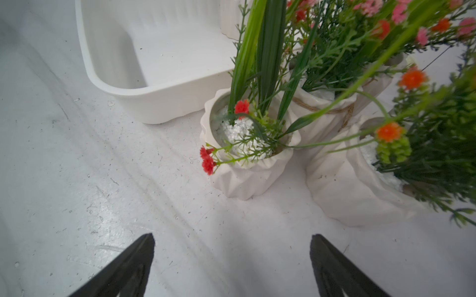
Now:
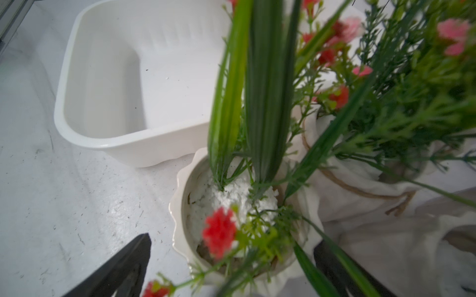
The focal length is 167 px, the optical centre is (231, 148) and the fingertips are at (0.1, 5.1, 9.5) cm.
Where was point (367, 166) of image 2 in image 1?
[322, 91]
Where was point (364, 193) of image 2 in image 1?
[322, 110]
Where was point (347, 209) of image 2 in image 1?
[312, 129]
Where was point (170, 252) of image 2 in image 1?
[189, 181]
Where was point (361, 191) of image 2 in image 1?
[320, 109]
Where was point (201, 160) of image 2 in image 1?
[221, 96]
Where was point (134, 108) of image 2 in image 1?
[137, 81]
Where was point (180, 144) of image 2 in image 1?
[187, 99]
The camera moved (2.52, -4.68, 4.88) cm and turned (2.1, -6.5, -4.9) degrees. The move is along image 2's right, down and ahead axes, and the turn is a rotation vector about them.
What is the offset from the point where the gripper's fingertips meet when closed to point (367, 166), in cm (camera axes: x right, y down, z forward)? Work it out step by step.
Match in image 1: (322, 91)
Lens distortion: small, but non-square pixels can throw off triangulation
Depth ≈ 10.9 cm
Right of the camera = (x - centre x) * depth / focal length = (367 - 231) * 10.9 / 167 = 8.9 cm
Down from the camera = (y - centre y) * depth / focal length = (166 - 148) * 10.9 / 167 = 1.2 cm
From the fingertips = (right, down, depth) - fingertips = (8.9, 1.2, 10.9) - (0.1, 5.1, 9.5) = (8.8, -3.9, 1.4) cm
Between the fingers? no
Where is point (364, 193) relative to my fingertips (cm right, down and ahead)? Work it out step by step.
Match in image 1: (322, 110)
Lens distortion: small, but non-square pixels can throw off triangulation
Depth ≈ 10.7 cm
Right of the camera ≈ 8.6 cm
Down from the camera ≈ 2.7 cm
From the fingertips = (right, down, depth) - fingertips = (8.6, 2.7, 10.7) - (0.1, 5.1, 9.5) = (8.5, -2.4, 1.2) cm
Between the fingers? no
